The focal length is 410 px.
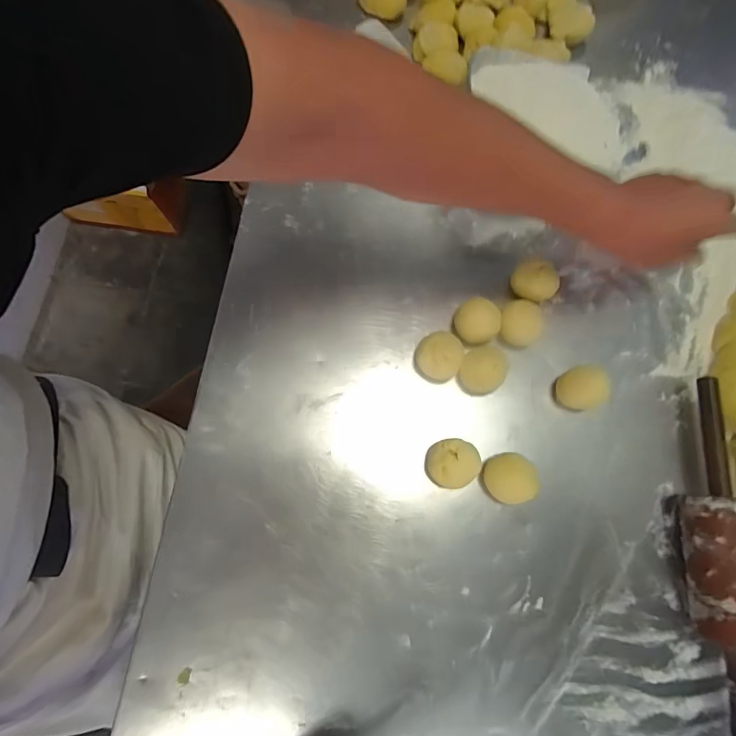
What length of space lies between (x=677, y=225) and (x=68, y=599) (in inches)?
25.64

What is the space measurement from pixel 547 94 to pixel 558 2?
0.479 ft

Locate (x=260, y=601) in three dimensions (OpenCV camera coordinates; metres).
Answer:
(-0.101, 0.219, 0.385)

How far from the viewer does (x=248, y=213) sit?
0.471 metres

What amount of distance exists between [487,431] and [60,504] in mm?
408

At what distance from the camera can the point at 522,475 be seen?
38.4 centimetres

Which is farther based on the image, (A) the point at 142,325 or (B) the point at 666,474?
(A) the point at 142,325

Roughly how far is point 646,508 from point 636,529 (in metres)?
0.022

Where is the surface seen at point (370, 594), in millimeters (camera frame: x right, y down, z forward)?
(2, 210, 380)

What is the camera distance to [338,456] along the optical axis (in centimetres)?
41.3

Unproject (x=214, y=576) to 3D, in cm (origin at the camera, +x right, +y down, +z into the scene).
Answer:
(-14.3, 19.4, 38.3)

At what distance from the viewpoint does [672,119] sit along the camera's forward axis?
0.489m

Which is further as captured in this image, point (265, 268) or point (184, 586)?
point (265, 268)

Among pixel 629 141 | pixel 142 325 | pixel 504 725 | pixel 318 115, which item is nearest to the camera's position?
pixel 318 115

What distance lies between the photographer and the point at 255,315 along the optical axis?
1.449 feet

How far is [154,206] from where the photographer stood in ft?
4.154

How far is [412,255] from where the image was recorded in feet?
1.523

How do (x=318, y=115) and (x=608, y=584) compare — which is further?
(x=608, y=584)

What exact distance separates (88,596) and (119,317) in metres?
1.142

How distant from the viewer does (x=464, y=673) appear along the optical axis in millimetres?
365

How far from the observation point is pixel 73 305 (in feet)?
4.258

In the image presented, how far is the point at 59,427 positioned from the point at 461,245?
46.3 cm

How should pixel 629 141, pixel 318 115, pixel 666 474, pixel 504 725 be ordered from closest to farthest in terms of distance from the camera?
pixel 318 115
pixel 504 725
pixel 666 474
pixel 629 141
